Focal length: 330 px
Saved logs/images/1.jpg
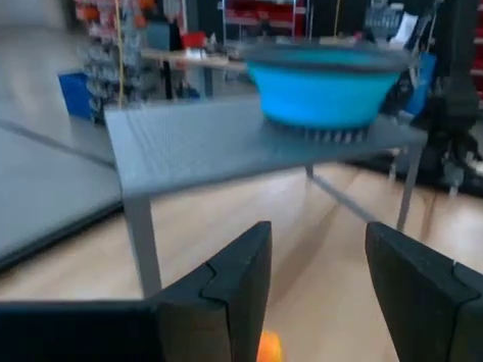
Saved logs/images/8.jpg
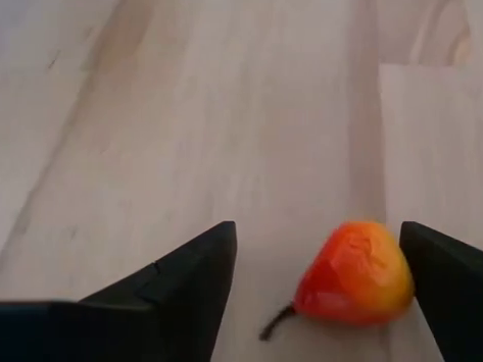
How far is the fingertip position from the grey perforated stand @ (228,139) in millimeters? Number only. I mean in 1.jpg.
245
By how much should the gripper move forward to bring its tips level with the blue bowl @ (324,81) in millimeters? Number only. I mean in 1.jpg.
236
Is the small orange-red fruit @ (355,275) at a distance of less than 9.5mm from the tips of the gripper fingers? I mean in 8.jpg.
no
